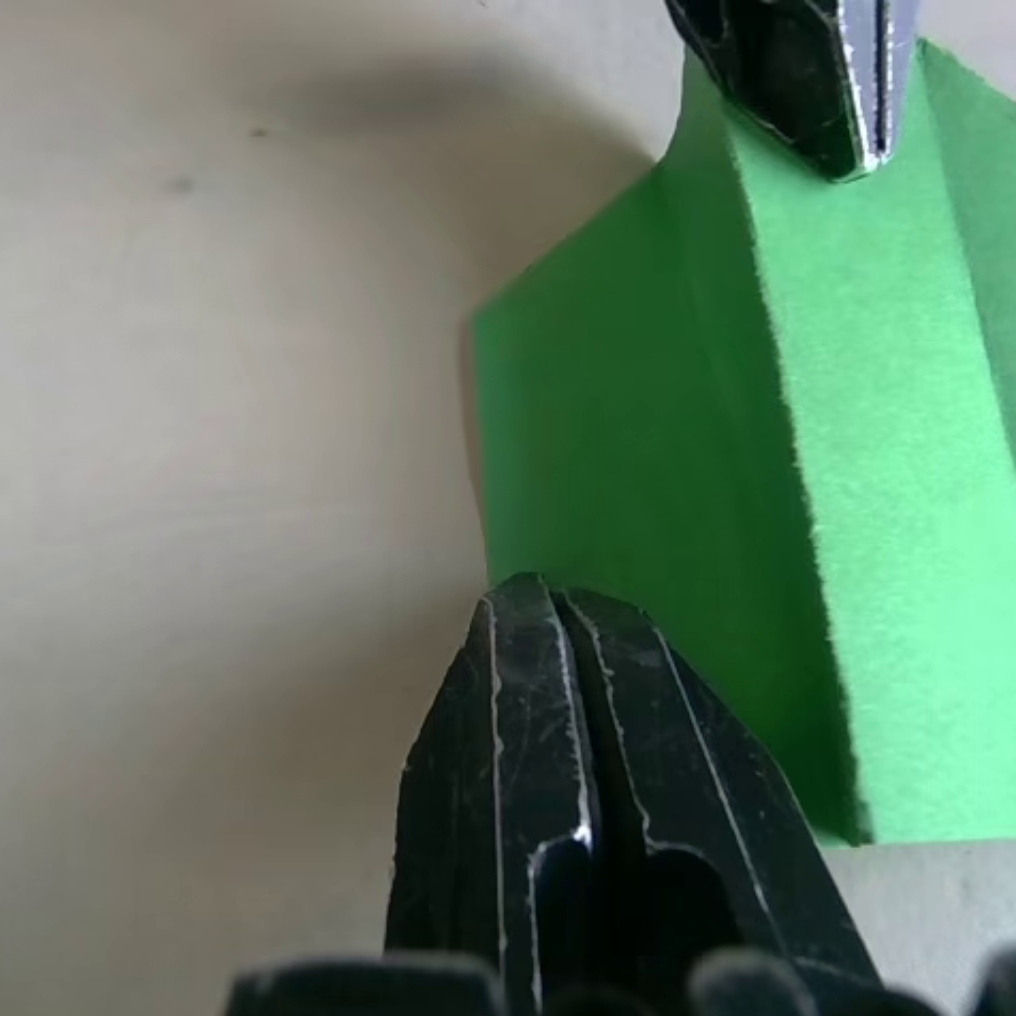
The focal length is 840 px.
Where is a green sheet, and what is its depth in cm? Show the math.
Pixel: (780, 395)
Opposite edges: (828, 184), (828, 831)
Span in pixels = 831 − 184 = 647 px
Physical span ≈ 7.7 cm
Distance = focal length × physical span / span in pixels = 840 × 7.7 / 647 = 10.0 cm
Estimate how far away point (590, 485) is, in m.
0.11
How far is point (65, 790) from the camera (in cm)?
8.7
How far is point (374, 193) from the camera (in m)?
0.13
